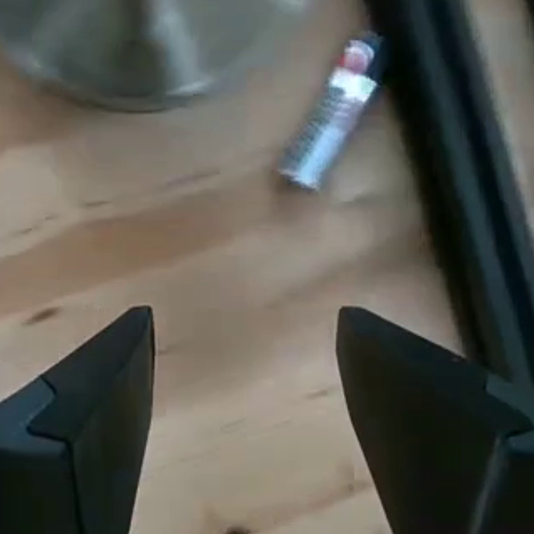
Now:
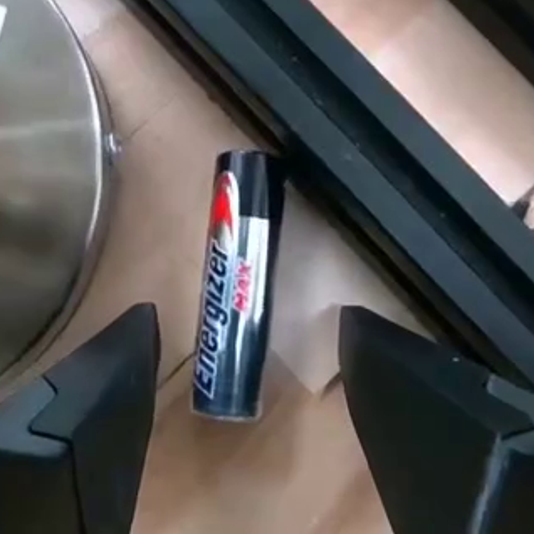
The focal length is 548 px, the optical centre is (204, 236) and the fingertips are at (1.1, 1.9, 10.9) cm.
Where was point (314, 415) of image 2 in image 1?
[335, 218]
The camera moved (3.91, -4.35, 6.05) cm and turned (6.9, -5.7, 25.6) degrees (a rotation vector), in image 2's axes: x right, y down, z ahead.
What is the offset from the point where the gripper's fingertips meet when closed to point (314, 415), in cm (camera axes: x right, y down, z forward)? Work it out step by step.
In image 1: (335, 218)
Lens distortion: small
Without the rotation = (335, 218) rotated by (-6.9, 5.7, -25.6) degrees = (385, 214)
Disparity in y = 214 − 415 = -201 px
Pixels from centre = 214 − 236 = -22 px
Depth = (focal length × move down − pixels from centre × move ahead) / disparity = (548 × (-4.35) − (-22) × 6.05) / (-201) = (-2383.8 − (-133.1)) / (-201) = -2250.7 / (-201) = 11.2 cm
Right of the camera = (x − centre x) × depth / focal length = (314 − 204) × 11.2 / 548 = 2.2 cm
Down from the camera = (y − centre y) × depth / focal length = (415 − 236) × 11.2 / 548 = 3.7 cm
From the fingertips = (right, down, depth) − fingertips = (2.2, 3.7, 11.2) − (1.1, 1.9, 10.9) = (1.1, 1.8, 0.3) cm
Would closing now pinch that exact spot? no
